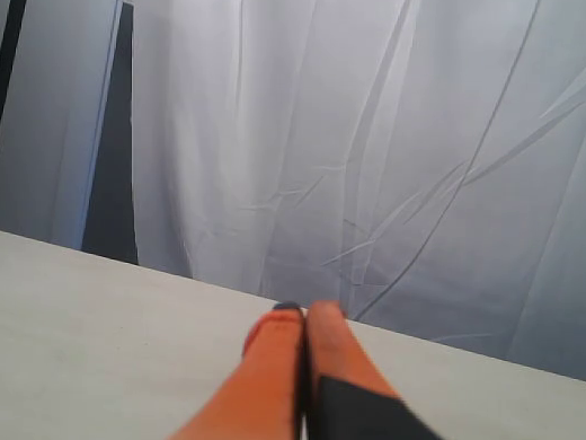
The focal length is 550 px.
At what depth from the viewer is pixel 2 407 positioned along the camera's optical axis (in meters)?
0.42

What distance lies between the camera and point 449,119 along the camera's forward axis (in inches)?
29.33

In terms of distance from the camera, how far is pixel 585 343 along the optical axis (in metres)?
0.81

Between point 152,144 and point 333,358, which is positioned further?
point 152,144

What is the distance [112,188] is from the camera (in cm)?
94.4

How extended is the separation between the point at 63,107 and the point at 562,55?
29.32 inches

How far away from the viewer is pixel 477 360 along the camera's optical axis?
0.68m

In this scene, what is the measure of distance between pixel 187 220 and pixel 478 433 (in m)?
0.48

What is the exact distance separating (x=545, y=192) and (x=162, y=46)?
55.7 cm

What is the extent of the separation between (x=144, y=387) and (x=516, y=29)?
1.982ft

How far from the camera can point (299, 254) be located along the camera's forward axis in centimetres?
82.6

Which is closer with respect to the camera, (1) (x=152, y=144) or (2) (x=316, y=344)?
(2) (x=316, y=344)

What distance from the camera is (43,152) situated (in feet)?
3.06

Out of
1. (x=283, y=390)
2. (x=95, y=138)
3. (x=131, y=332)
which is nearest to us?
(x=283, y=390)

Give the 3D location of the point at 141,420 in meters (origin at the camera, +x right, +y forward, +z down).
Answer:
(-0.117, 0.444, 0.155)

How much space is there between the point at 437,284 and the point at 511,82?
0.30m

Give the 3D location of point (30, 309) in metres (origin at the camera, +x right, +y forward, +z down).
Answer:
(-0.253, 0.549, 0.086)

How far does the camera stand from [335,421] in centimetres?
7.5

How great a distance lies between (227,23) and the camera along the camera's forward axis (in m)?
0.72

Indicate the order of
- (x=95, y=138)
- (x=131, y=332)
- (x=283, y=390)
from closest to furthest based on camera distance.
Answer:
1. (x=283, y=390)
2. (x=131, y=332)
3. (x=95, y=138)

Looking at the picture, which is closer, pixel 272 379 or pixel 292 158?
pixel 272 379

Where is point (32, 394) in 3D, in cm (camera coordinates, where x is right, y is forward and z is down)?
(-20.0, 44.1, 13.3)

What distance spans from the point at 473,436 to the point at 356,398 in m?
0.51
